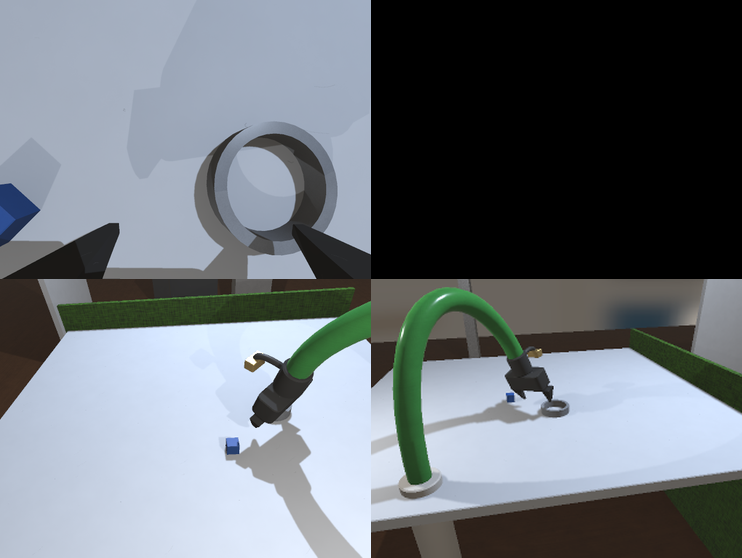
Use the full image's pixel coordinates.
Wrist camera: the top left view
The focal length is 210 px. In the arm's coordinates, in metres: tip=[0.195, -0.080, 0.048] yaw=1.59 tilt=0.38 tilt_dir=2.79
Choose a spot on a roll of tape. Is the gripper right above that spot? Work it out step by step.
Roll of tape: pixel (314, 193)
Going straight down, the gripper lands at: (195, 214)
Gap right in the image ~ 0.093 m
Gap up in the image ~ 0.016 m
Image right, in the arm's axes = (cos(yaw), sin(yaw)) = (cos(1.59), sin(1.59)) = (-0.019, 1.000)
Image up, in the arm's axes = (-sin(yaw), cos(yaw)) = (-1.000, -0.019)
Move = gap right * image right + gap up * image up = 0.093 * (-0.019, 1.000) + 0.016 * (-1.000, -0.019) = (-0.018, 0.093) m
Goal = tip + move = (0.195, -0.080) + (-0.018, 0.093) = (0.177, 0.013) m
Distance to move = sqrt((-0.018)**2 + 0.093**2) = 0.095 m
Lined up (within 0.02 m)? 0.095 >= 0.02, so no
